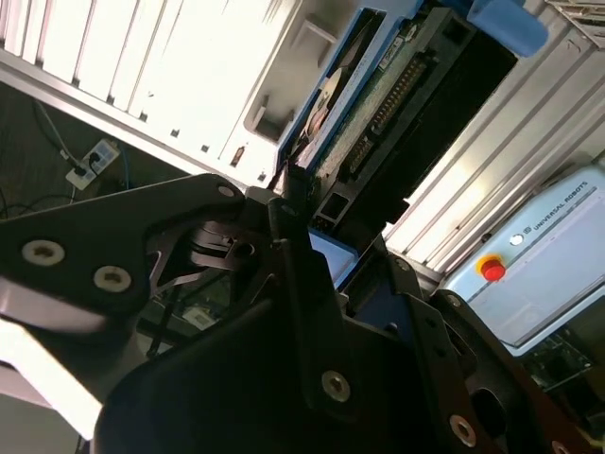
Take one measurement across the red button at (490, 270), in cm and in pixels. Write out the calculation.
Physical size ≈ 3.0 cm
Edges: (481, 270), (505, 270)
Apparent size = 505 − 481 = 24 px
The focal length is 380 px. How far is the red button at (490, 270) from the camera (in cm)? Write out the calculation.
Distance from the camera = focal length × physical size / apparent size = 380 × 3.0 / 24 = 47.5 cm
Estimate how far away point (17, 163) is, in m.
1.330
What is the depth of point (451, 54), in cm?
10.5
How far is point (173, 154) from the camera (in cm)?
46.8
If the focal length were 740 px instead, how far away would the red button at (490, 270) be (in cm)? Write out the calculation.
Distance from the camera = focal length × physical size / apparent size = 740 × 3.0 / 24 = 92.5 cm
